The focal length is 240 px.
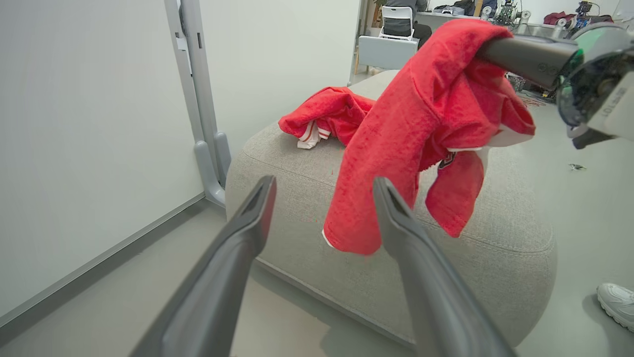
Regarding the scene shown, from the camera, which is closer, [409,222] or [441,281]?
[441,281]

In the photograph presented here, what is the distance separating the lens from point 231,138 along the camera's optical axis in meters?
0.793

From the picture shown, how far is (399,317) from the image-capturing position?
388 millimetres

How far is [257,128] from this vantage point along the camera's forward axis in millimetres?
884

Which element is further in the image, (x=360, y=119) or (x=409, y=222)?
(x=360, y=119)

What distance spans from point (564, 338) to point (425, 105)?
28.01 inches

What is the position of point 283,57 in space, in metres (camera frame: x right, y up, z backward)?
(-0.125, 0.471, -0.856)

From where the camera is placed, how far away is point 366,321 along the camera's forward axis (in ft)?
1.506

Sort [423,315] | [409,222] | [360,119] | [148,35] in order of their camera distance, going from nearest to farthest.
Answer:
[423,315] → [409,222] → [360,119] → [148,35]

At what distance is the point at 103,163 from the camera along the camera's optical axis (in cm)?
49.6

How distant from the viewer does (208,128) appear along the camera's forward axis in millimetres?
700

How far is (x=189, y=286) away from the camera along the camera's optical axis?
6.5cm

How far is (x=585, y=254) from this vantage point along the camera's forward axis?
29.15 inches

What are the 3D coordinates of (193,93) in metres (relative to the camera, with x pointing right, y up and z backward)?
(-0.330, 0.252, -0.628)

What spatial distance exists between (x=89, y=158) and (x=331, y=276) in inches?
21.25

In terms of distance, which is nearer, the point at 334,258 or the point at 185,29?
the point at 334,258

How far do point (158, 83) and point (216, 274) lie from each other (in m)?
0.640

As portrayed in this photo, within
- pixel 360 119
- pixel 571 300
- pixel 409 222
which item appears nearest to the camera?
pixel 409 222

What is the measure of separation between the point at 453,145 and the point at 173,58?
0.633 meters

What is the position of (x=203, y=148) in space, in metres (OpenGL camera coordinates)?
(-0.332, 0.118, -0.692)

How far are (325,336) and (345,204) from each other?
39.2 cm

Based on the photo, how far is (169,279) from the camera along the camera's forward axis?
0.585 m

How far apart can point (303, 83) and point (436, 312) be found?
1.074m
